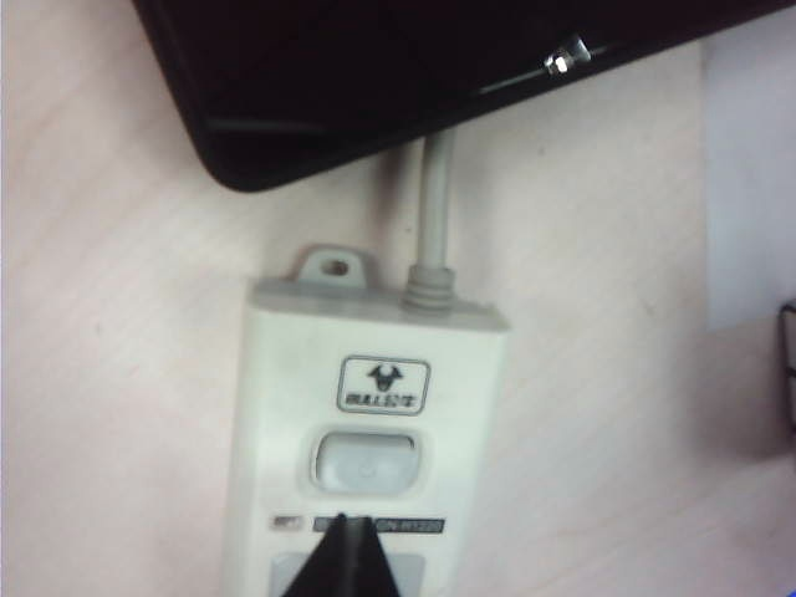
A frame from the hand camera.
To be level with the button, the gripper must still advance 2.5 cm.
